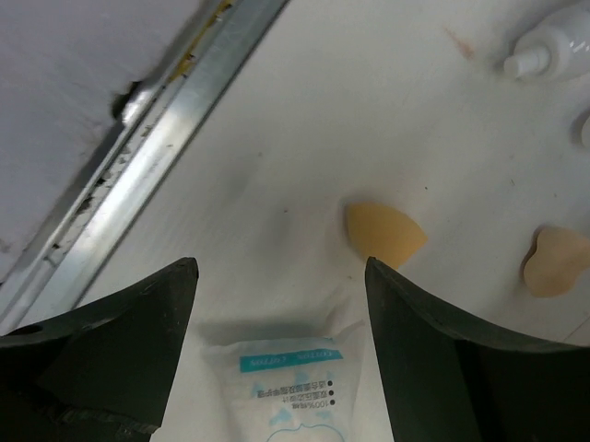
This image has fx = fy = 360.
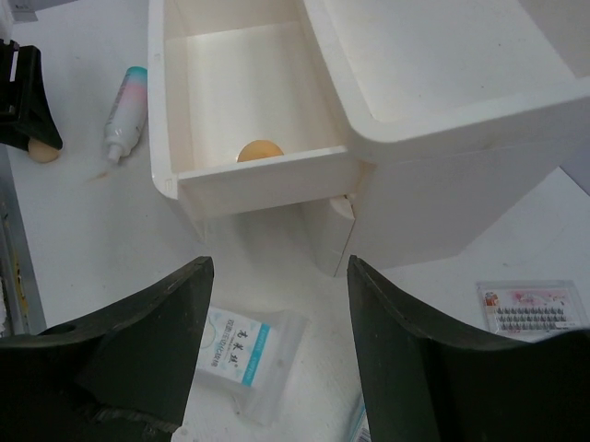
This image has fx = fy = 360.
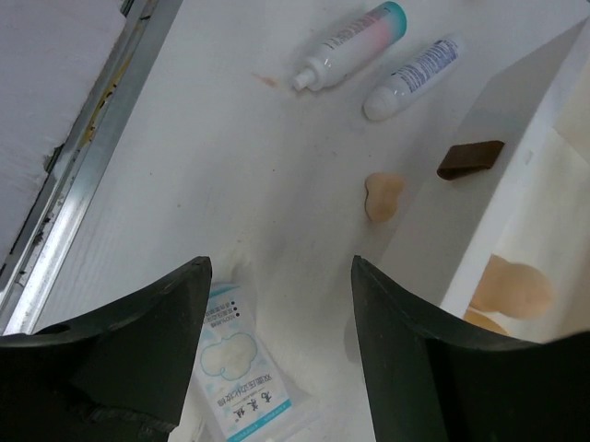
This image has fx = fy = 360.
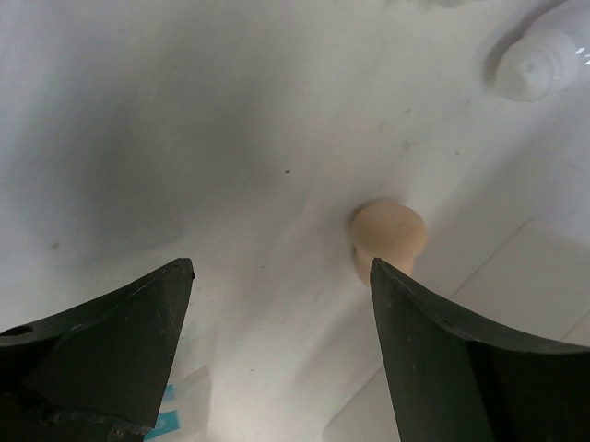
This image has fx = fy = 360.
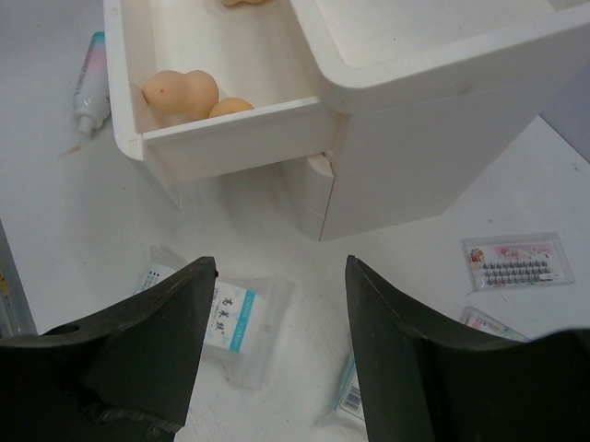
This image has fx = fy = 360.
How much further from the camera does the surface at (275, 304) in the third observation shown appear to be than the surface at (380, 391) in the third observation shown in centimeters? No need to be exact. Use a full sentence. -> The depth gap between the surface at (380, 391) in the third observation shown and the farther surface at (275, 304) in the third observation shown is 26 cm.
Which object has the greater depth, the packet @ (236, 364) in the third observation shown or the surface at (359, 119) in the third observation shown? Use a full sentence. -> Measured from the camera, the farther of the packet @ (236, 364) in the third observation shown and the surface at (359, 119) in the third observation shown is the surface at (359, 119) in the third observation shown.
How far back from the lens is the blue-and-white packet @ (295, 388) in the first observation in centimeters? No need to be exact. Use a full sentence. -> The depth of the blue-and-white packet @ (295, 388) in the first observation is 21 cm.
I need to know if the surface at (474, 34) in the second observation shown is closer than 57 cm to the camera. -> yes
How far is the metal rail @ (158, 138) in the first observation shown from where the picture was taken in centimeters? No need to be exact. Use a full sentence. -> The metal rail @ (158, 138) in the first observation shown lies at roughly 20 cm from the camera.
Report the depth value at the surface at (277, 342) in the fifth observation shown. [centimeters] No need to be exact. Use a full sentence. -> The surface at (277, 342) in the fifth observation shown appears at a camera distance of 38 cm.
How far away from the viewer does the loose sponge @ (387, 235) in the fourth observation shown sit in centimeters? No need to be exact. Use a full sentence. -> The distance from the camera to the loose sponge @ (387, 235) in the fourth observation shown comes out to 19 cm.
